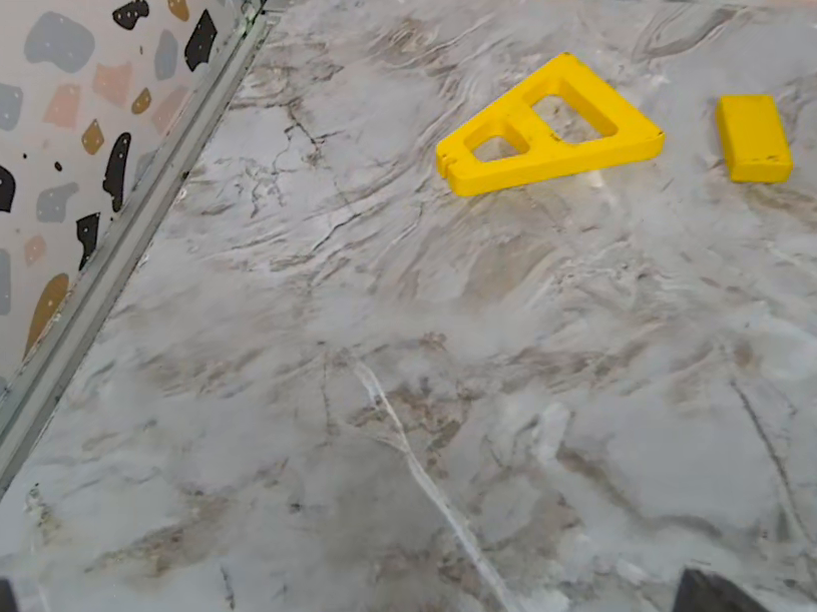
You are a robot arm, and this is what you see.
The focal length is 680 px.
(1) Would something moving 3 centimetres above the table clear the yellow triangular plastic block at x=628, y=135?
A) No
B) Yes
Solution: B) Yes
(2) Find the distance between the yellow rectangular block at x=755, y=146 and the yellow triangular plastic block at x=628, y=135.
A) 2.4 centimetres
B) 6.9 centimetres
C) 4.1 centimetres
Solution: B) 6.9 centimetres
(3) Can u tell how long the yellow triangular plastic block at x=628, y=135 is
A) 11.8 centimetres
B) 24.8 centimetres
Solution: A) 11.8 centimetres
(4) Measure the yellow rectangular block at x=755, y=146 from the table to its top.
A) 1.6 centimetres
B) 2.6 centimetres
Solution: A) 1.6 centimetres
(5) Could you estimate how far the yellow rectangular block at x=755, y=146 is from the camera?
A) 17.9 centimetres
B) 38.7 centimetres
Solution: B) 38.7 centimetres
